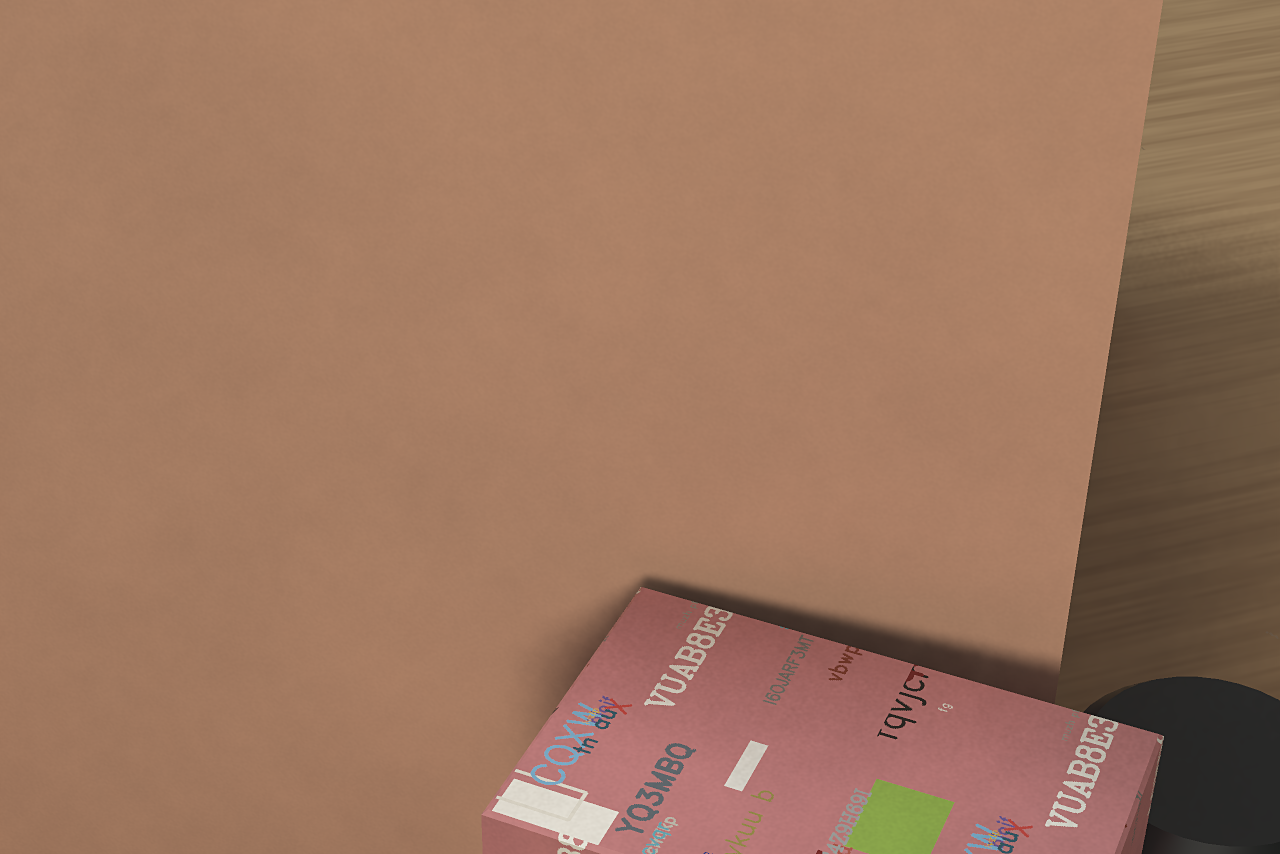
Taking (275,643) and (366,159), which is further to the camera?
(275,643)

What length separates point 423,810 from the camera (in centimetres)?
47.1

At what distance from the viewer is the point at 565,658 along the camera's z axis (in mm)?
438

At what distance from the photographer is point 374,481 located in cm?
42.5

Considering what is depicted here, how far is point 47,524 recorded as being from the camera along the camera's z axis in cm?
45.2

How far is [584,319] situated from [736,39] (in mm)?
60

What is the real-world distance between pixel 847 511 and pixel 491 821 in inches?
3.32

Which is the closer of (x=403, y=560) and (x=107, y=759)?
(x=403, y=560)

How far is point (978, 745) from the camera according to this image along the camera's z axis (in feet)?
1.253

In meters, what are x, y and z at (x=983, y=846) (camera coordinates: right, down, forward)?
(0.054, 0.066, 0.363)

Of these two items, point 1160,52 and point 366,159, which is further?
point 1160,52

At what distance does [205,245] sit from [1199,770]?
0.661 ft

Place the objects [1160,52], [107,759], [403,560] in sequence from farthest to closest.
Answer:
[1160,52], [107,759], [403,560]

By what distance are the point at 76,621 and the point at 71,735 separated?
3.3cm

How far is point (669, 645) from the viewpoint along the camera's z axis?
402 mm

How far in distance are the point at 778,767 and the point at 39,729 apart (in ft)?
0.607

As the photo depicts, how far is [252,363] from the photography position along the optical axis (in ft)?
1.367

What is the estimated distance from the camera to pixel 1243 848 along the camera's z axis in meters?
0.401

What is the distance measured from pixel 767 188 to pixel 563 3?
0.144 feet

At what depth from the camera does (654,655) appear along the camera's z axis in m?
0.400

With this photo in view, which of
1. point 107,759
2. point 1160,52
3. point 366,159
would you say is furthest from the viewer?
point 1160,52

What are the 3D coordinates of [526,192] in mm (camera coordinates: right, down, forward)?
(-19, -39, 382)

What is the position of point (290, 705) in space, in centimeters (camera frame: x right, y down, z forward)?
(-7.0, 5.6, 46.3)
